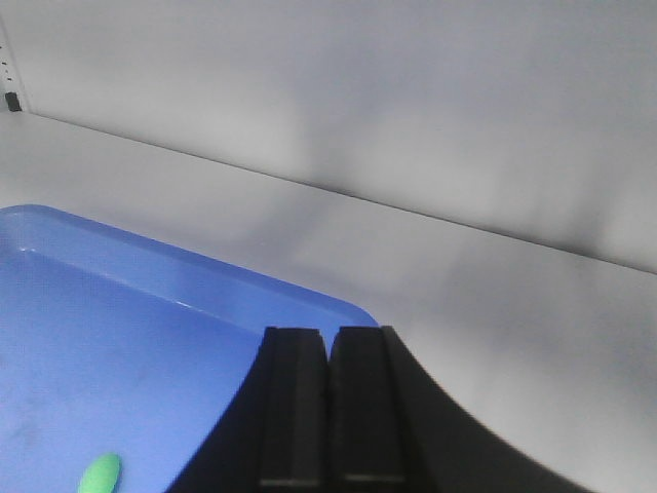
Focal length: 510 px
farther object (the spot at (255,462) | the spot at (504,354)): the spot at (504,354)
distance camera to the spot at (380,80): 0.423 m
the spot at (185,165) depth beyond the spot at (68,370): 0.234 m
